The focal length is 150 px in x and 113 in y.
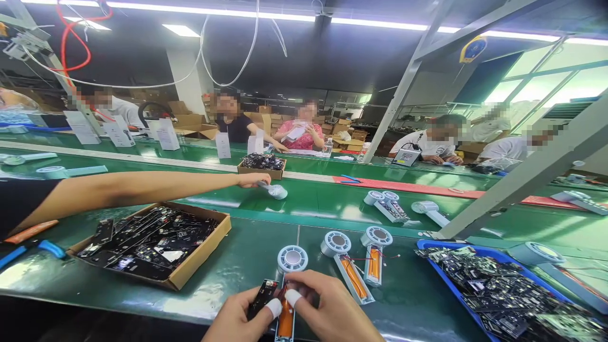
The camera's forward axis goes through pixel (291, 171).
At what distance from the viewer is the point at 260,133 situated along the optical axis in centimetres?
86.3

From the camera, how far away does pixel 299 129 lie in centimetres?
103.5

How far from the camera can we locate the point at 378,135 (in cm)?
92.2

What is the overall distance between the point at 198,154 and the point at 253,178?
3.229 feet

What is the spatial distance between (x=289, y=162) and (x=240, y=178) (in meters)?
0.80

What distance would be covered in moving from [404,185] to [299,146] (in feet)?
2.85

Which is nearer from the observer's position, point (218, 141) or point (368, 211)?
point (368, 211)

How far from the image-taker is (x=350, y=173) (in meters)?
1.21

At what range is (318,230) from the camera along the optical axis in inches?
16.96

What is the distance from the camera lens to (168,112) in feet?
4.30

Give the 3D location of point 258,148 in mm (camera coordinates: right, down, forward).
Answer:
(-189, -174, 852)

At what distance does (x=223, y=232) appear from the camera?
37.1 centimetres

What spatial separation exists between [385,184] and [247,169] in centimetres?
69.1

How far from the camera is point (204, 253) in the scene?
307 mm

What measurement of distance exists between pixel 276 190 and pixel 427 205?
0.57 m

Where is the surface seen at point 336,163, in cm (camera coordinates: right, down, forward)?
(35.1, -8.3, 115.8)

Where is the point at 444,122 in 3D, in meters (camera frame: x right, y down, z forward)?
(1.227, -0.522, 1.195)

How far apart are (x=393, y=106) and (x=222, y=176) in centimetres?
99.2

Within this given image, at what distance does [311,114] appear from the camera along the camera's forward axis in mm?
1275
